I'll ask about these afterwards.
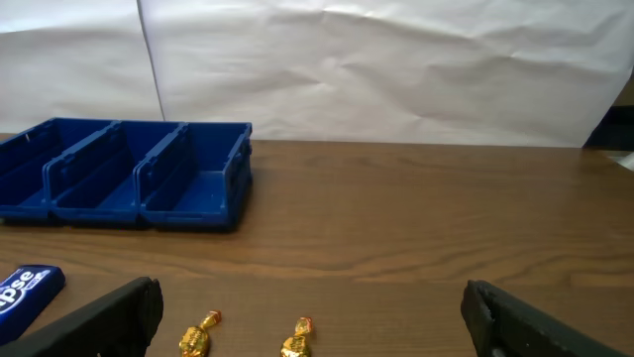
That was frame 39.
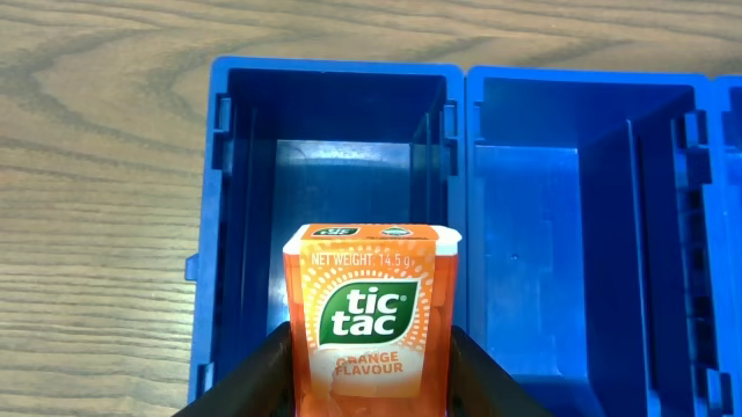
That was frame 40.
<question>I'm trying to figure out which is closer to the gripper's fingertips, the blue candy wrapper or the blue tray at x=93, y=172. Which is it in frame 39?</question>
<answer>The blue candy wrapper</answer>
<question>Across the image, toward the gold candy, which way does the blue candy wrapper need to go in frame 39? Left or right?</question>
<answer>Right</answer>
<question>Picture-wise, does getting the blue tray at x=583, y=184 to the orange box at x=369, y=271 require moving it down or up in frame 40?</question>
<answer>Down</answer>
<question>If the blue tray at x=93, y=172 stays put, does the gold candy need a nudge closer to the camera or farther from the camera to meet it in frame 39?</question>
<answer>Farther</answer>
